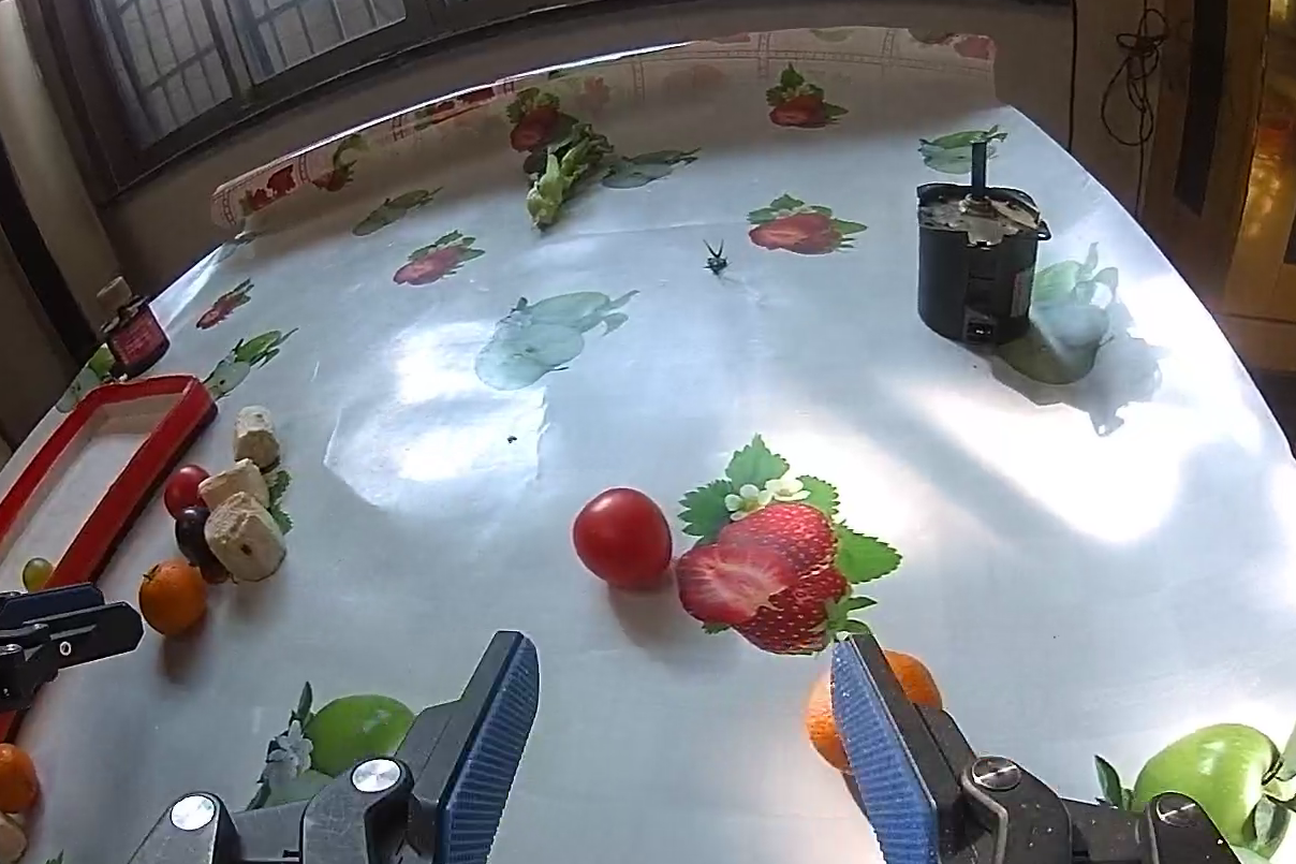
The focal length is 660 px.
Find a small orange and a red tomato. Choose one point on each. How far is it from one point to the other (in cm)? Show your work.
Small orange: at (171, 591), depth ≈ 22.2 cm
Red tomato: at (623, 543), depth ≈ 20.7 cm
Gap in the image plane ≈ 20.7 cm
Depth gap = 22.2 − 20.7 = 1.5 cm
Distance = √(gap in the image plane² + depth gap²) = √(20.7² + 1.5²) = 20.8 cm
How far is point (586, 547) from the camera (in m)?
0.211
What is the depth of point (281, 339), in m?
0.418
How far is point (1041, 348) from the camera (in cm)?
27.0
